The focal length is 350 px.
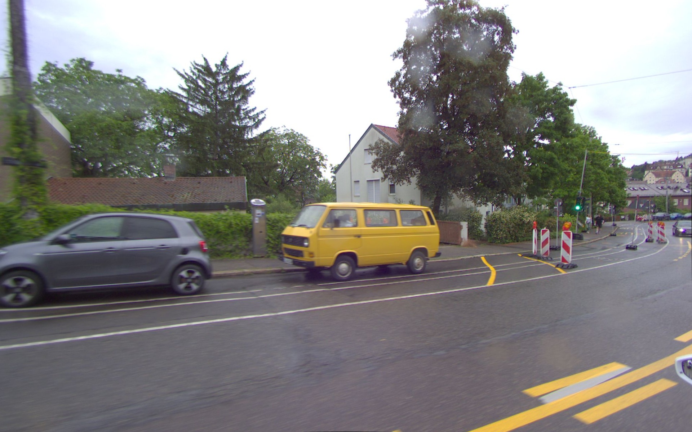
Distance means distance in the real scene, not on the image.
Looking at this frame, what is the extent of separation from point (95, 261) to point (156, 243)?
3.22ft

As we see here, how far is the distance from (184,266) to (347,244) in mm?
3657

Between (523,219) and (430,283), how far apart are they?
15.4m

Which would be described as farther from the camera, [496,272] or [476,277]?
[496,272]

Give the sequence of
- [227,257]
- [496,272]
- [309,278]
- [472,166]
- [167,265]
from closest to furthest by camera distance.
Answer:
[167,265] → [309,278] → [496,272] → [227,257] → [472,166]

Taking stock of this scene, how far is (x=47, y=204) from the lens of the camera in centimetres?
910

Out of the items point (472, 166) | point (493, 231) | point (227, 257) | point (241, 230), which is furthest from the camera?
point (472, 166)

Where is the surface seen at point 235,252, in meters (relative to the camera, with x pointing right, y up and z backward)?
(-3.55, -1.04, -11.15)

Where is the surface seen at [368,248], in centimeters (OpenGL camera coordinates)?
(52, -74, -909)

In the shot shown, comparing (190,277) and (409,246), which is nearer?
(190,277)

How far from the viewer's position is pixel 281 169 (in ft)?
177

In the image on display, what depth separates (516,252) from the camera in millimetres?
15213

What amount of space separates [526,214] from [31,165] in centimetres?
2249

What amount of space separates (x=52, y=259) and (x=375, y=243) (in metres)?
6.50

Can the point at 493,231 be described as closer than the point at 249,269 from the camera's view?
No

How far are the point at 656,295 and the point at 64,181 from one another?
1085 inches

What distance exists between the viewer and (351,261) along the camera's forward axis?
8.71 meters

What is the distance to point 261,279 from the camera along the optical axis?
11386 mm

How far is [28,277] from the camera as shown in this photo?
18.8 ft

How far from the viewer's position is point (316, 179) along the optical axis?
57.4 m

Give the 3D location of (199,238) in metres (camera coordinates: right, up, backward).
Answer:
(-2.98, -0.39, -7.10)

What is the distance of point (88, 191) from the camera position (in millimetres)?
20252

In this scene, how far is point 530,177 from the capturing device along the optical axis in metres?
24.9
